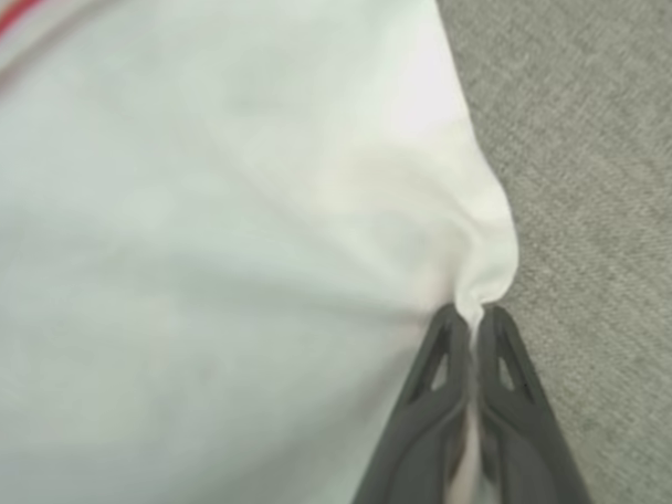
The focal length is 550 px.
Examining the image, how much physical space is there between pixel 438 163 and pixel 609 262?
0.040 meters

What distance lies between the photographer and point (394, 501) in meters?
0.062

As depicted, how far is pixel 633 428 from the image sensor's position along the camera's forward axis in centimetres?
9.7

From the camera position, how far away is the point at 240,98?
0.102m

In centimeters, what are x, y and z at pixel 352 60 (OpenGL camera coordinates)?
(0.3, 3.5, -10.3)

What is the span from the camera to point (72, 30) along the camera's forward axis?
10.4 centimetres

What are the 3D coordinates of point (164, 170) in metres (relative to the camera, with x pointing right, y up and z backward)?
(-0.029, 0.014, -0.101)

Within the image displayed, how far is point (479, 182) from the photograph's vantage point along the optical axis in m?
0.099

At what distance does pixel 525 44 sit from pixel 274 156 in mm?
55

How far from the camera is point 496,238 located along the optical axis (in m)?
0.098

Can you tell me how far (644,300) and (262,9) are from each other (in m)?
0.091

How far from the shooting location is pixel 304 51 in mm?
103

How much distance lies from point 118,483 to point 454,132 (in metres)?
0.084

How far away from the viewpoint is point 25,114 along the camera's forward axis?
103 mm

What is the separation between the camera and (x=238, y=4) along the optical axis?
104mm

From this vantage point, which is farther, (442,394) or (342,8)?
(342,8)

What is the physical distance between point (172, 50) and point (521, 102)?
0.065m

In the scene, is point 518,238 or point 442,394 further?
point 518,238

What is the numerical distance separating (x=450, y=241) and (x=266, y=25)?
5.1 centimetres

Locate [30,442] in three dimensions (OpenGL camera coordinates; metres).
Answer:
(-0.049, -0.031, -0.098)
